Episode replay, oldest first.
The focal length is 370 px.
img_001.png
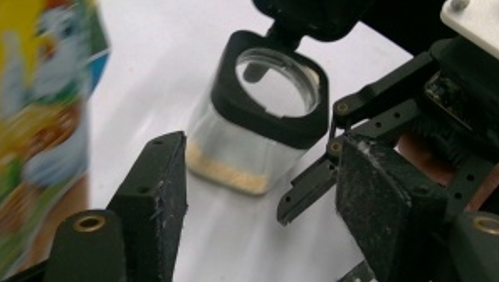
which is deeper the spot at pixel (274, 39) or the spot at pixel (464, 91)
The spot at pixel (274, 39).
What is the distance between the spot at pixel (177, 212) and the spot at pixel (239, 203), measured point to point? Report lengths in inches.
6.9 inches.
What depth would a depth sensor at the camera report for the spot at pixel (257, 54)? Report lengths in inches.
9.6 inches.
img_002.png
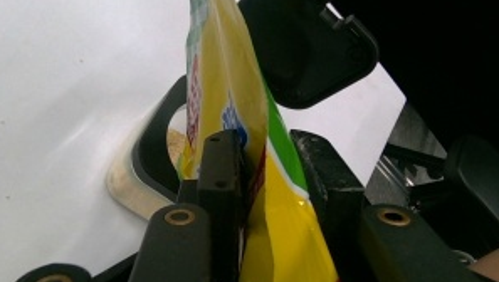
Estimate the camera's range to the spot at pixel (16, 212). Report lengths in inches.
8.3 inches.
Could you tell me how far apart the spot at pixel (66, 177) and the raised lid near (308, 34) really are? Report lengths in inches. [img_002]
6.9 inches.
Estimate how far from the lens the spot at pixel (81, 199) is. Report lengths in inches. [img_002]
9.3 inches.
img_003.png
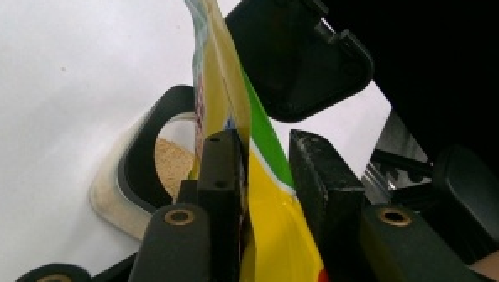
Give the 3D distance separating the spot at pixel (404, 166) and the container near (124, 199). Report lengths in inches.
52.2 inches.
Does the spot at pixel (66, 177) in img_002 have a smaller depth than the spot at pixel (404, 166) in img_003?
Yep.
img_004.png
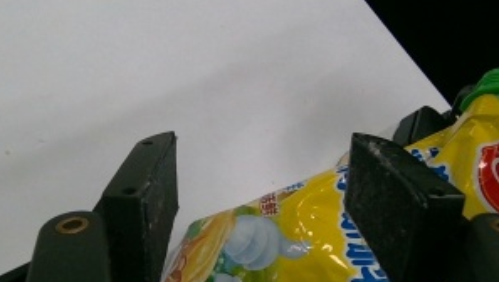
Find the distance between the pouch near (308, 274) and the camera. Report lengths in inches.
5.4 inches.
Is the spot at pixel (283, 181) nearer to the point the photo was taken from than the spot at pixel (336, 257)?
Nope.
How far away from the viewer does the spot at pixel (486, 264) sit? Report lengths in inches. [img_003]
12.8 inches.
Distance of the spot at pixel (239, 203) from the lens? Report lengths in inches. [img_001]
10.4 inches.
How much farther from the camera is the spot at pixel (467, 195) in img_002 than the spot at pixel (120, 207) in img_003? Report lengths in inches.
6.2 inches.
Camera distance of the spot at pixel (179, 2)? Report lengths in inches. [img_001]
14.4 inches.
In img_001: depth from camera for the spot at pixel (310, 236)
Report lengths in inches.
10.9 inches.
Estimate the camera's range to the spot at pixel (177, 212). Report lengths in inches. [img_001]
3.6 inches.
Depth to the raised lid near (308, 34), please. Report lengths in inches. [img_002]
7.3 inches.
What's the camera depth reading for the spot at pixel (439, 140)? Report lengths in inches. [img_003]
47.7 inches.
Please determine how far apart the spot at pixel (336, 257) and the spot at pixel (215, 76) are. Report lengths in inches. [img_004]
8.0 inches.
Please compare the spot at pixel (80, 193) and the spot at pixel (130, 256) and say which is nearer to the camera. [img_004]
The spot at pixel (130, 256).
